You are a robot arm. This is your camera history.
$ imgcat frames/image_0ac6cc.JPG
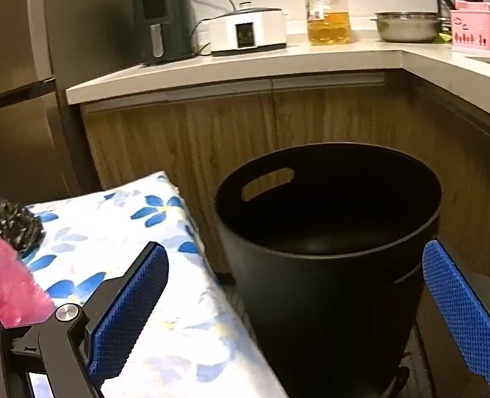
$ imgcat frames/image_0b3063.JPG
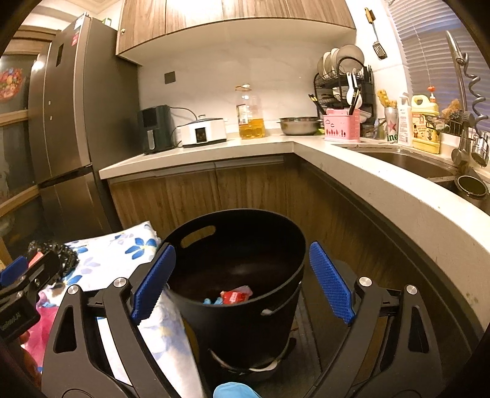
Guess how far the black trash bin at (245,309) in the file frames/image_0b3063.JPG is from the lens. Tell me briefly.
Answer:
Maybe 0.165 metres.
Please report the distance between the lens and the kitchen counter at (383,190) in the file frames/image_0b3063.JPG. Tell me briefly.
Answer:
It's about 0.199 metres away.
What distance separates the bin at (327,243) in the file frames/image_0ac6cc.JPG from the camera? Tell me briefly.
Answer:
It's 0.463 metres away.
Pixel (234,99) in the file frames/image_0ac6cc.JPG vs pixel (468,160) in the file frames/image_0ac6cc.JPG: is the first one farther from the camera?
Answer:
Yes
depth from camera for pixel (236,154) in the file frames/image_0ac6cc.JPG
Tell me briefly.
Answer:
Looks like 0.920 metres.
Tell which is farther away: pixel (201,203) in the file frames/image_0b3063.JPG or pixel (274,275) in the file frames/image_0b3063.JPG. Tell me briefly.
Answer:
I'd go with pixel (201,203) in the file frames/image_0b3063.JPG.
